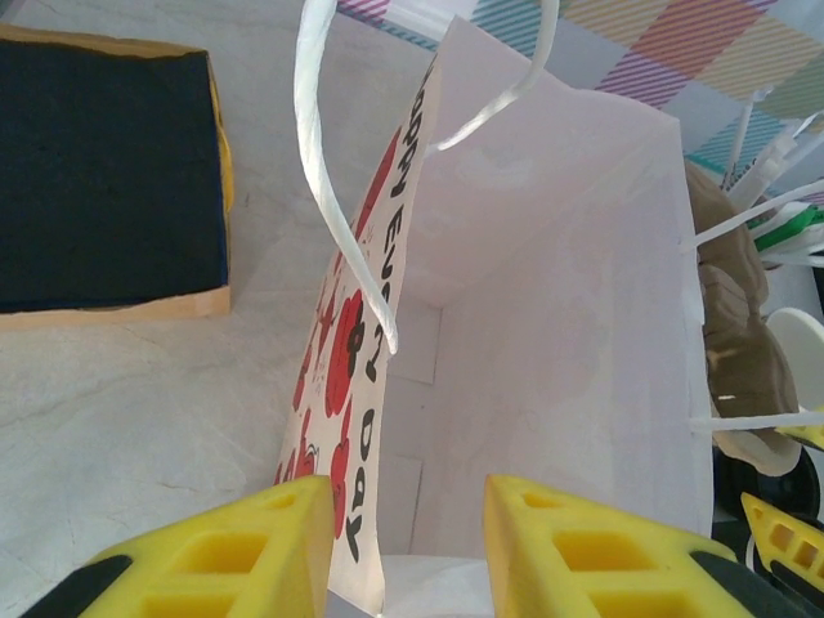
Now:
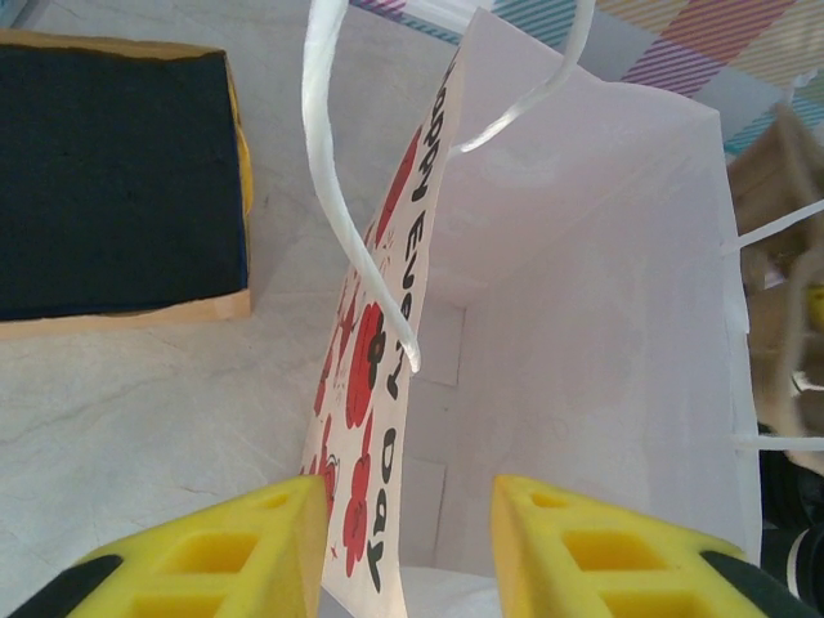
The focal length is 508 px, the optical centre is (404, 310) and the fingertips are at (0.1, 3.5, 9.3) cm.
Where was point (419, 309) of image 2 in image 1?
[396, 299]
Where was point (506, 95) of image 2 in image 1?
[480, 98]
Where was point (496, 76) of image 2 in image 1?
[471, 81]
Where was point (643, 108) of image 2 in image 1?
[609, 115]
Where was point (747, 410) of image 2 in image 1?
[702, 395]
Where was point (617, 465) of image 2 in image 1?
[584, 452]
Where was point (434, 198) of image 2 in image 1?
[412, 195]
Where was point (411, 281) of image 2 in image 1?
[389, 271]
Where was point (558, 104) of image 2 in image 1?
[529, 110]
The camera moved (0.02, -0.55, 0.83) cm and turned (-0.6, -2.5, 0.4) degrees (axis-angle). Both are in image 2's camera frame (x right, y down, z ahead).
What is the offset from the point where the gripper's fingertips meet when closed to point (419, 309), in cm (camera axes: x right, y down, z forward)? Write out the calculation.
In image 1: (396, 299)
Lens distortion: small, but the parallax is too slight for a reliable depth
Depth ≈ 14.3 cm
Right of the camera = (x - centre x) × depth / focal length = (419 - 404) × 14.3 / 508 = 0.4 cm
Down from the camera = (y - centre y) × depth / focal length = (309 - 310) × 14.3 / 508 = 0.0 cm
From the fingertips = (right, down, depth) - fingertips = (0.4, 0.0, 14.3) - (0.1, 3.5, 9.3) = (0.3, -3.5, 5.0) cm
Between the fingers? no
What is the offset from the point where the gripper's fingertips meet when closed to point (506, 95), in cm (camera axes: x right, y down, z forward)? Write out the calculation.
In image 1: (480, 98)
Lens distortion: small
Without the rotation = (480, 98) rotated by (0.6, 2.5, -0.4) degrees = (502, 89)
Shift in y = 89 - 95 = -6 px, too small to triangulate
Depth ≈ 20.7 cm
Right of the camera = (x - centre x) × depth / focal length = (506 - 404) × 20.7 / 508 = 4.2 cm
Down from the camera = (y - centre y) × depth / focal length = (95 - 310) × 20.7 / 508 = -8.8 cm
From the fingertips = (right, down, depth) - fingertips = (4.2, -8.8, 20.7) - (0.1, 3.5, 9.3) = (4.1, -12.3, 11.4) cm
Between the fingers? no
